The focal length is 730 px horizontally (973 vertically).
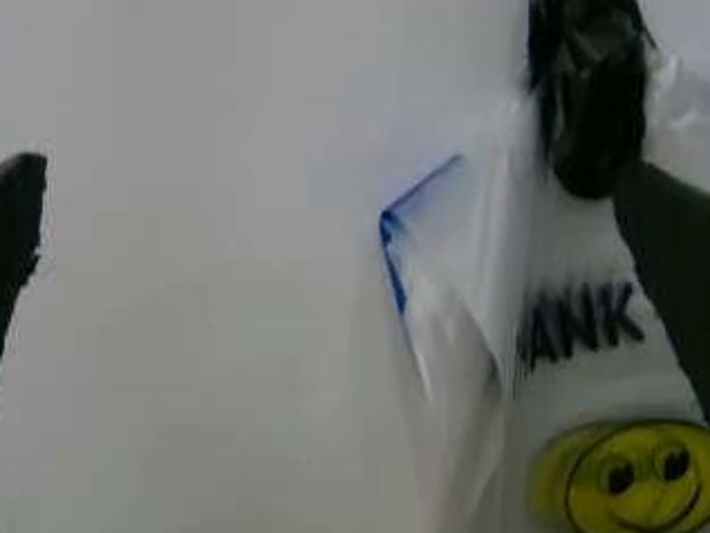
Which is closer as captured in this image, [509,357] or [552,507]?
[509,357]

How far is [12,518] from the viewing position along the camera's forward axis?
0.449 metres

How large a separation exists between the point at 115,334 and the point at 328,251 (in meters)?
0.143

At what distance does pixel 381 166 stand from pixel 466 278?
3.76 inches

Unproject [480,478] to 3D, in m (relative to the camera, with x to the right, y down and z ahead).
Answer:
(0.070, 0.089, 0.430)

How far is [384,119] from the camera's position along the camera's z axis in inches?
18.78

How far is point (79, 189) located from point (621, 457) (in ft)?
1.217

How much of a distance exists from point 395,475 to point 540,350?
113mm

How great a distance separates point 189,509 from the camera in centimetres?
47.2

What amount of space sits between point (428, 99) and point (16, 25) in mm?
267

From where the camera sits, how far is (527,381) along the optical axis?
495 millimetres

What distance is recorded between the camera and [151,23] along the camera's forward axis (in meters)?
0.441

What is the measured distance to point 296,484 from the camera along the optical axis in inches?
19.10

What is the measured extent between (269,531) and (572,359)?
215 mm

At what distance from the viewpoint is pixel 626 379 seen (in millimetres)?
498

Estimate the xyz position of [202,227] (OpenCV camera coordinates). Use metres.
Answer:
(-0.098, -0.019, 0.459)

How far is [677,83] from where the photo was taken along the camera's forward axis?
18.98 inches

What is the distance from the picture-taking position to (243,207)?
463 mm

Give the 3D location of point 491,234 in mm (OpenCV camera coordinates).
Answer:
(76, -15, 421)
